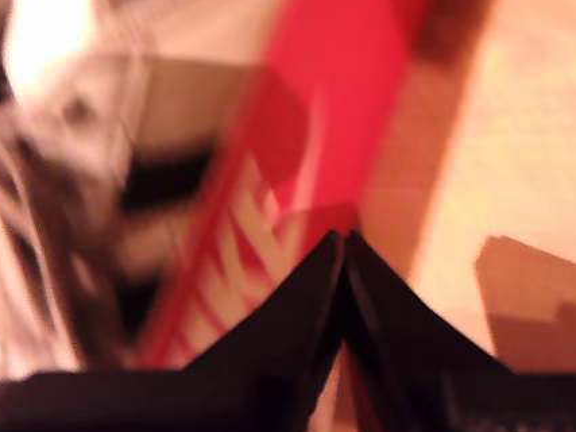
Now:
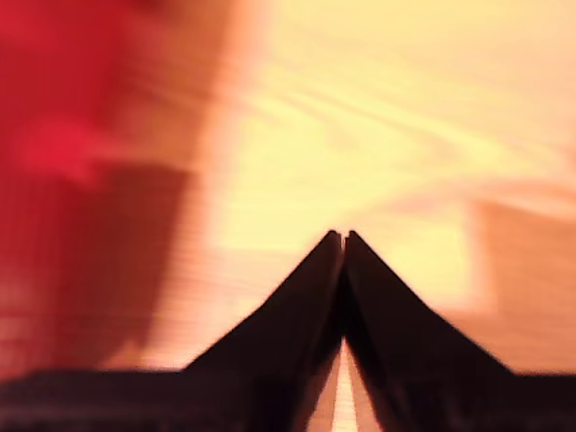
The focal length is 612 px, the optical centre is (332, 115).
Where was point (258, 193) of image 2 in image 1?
out of view
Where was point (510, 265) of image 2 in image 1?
out of view
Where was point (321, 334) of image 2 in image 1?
on the gripper
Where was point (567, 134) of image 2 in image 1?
out of view
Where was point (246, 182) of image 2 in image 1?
[558, 116]
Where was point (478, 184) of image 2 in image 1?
out of view
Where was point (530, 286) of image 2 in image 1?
out of view
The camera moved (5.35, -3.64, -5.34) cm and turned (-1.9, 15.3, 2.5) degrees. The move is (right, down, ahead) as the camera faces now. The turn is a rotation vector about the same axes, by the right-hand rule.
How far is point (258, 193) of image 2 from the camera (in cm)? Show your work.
Same point in image 1: out of view, so can't triangulate
Estimated depth ≈ 25.5 cm
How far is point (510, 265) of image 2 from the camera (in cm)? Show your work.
Same point in image 1: out of view, so can't triangulate
Estimated depth ≈ 22.9 cm
